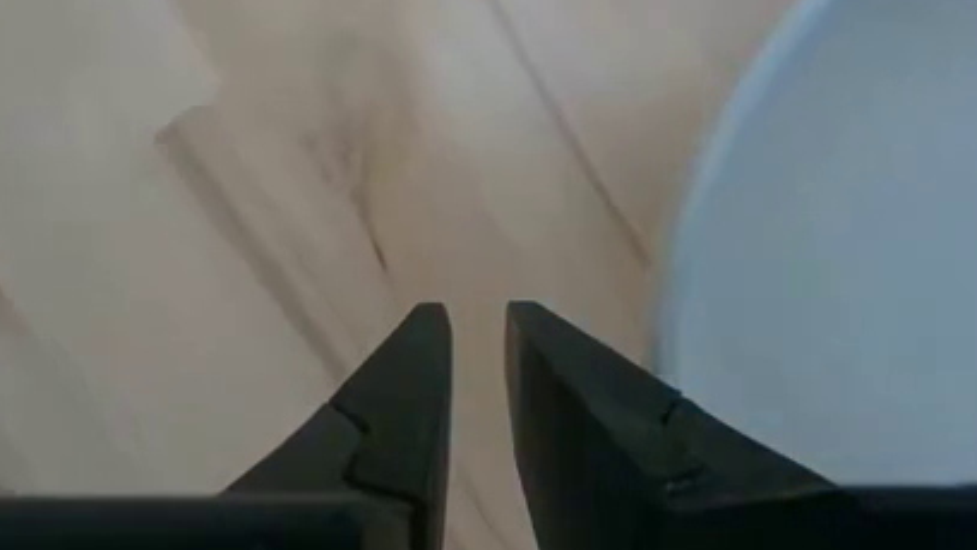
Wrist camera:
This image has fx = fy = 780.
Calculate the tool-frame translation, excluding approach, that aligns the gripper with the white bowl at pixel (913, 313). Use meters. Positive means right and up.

(+0.100, -0.027)

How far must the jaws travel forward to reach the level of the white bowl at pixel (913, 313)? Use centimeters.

5.2

